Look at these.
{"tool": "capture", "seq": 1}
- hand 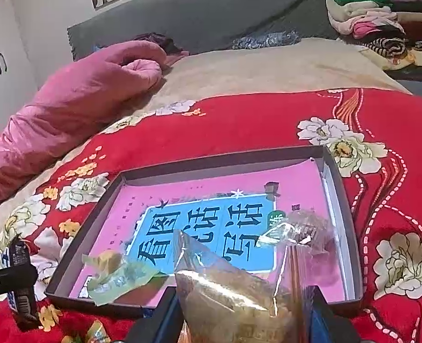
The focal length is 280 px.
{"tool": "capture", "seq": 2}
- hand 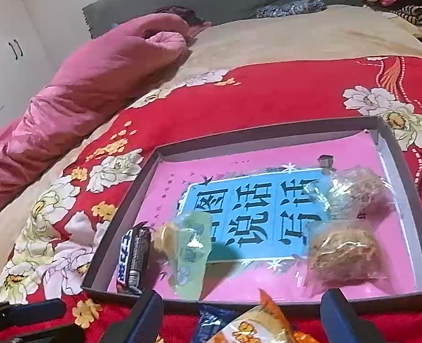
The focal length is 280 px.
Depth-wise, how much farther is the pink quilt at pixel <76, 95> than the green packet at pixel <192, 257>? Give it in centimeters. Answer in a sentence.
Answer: The pink quilt at pixel <76, 95> is farther from the camera than the green packet at pixel <192, 257> by 48.6 centimeters.
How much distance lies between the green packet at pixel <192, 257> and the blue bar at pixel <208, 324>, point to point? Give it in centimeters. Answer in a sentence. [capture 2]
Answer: distance from the green packet at pixel <192, 257> to the blue bar at pixel <208, 324> is roughly 7.6 centimeters
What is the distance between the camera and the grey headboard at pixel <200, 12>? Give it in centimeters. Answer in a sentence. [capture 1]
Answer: The grey headboard at pixel <200, 12> sits 186.3 centimeters from the camera.
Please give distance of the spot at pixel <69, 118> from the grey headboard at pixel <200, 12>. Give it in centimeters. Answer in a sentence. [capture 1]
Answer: In the real scene, the spot at pixel <69, 118> and the grey headboard at pixel <200, 12> are separated by 152.6 centimeters, point to point.
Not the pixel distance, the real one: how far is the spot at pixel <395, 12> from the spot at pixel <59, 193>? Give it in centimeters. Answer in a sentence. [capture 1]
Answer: The distance separating the spot at pixel <395, 12> and the spot at pixel <59, 193> is roughly 180.1 centimeters.
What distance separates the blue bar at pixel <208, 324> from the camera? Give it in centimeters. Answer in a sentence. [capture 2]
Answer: The blue bar at pixel <208, 324> appears at a camera distance of 16.8 centimeters.
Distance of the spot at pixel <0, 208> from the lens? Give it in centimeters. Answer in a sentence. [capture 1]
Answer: Along the camera's viewing axis, the spot at pixel <0, 208> is 61.5 centimeters out.
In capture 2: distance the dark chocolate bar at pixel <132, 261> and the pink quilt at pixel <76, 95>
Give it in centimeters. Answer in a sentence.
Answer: A string stretched from the dark chocolate bar at pixel <132, 261> to the pink quilt at pixel <76, 95> would measure 64.9 centimeters.
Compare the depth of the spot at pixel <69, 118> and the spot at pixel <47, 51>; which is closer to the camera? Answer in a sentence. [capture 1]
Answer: Between the spot at pixel <69, 118> and the spot at pixel <47, 51>, the lens is nearest to the spot at pixel <69, 118>.
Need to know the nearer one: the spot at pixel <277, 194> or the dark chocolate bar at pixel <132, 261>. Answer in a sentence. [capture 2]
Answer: Of the spot at pixel <277, 194> and the dark chocolate bar at pixel <132, 261>, the one in front from the camera's view is the dark chocolate bar at pixel <132, 261>.
